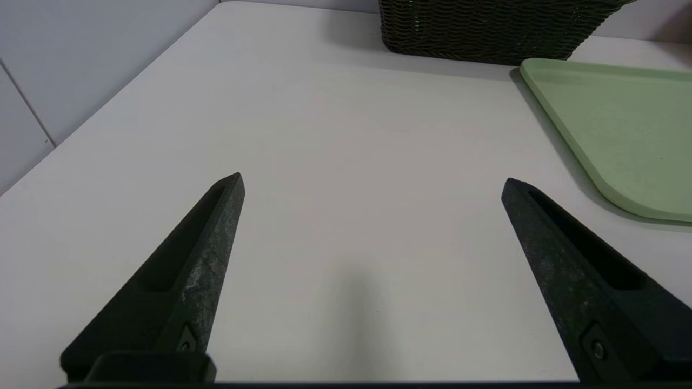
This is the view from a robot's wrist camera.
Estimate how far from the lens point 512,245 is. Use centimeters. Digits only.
22.9

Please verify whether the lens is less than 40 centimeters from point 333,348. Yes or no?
Yes

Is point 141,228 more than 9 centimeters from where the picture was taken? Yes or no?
Yes

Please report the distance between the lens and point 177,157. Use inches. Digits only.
10.7

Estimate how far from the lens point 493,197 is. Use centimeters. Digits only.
26.1

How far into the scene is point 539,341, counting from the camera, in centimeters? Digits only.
18.2

